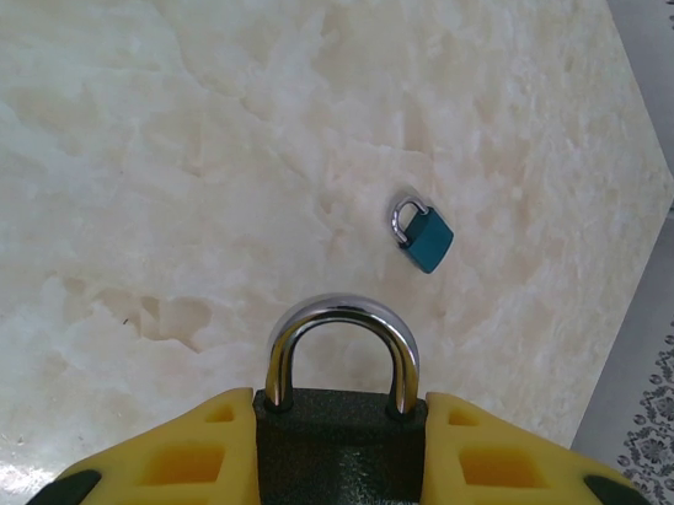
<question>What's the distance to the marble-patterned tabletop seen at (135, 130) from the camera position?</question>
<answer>The range from the camera to the marble-patterned tabletop seen at (135, 130) is 219 millimeters.</answer>
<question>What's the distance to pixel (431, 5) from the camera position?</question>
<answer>The range from the camera to pixel (431, 5) is 315 millimeters.</answer>
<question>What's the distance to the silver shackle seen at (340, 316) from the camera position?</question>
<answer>The range from the camera to the silver shackle seen at (340, 316) is 80 millimeters.</answer>
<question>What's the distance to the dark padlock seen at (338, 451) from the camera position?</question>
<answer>The range from the camera to the dark padlock seen at (338, 451) is 80 millimeters.</answer>
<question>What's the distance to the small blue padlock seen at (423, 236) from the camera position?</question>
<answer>The range from the camera to the small blue padlock seen at (423, 236) is 338 millimeters.</answer>
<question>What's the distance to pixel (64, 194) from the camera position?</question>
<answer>The range from the camera to pixel (64, 194) is 207 millimeters.</answer>
